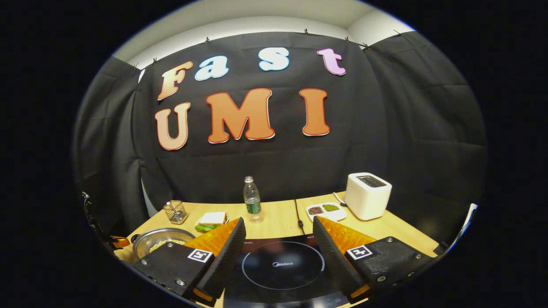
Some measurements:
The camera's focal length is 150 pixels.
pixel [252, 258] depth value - 286 mm
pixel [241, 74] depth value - 718 mm
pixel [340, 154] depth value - 805 mm
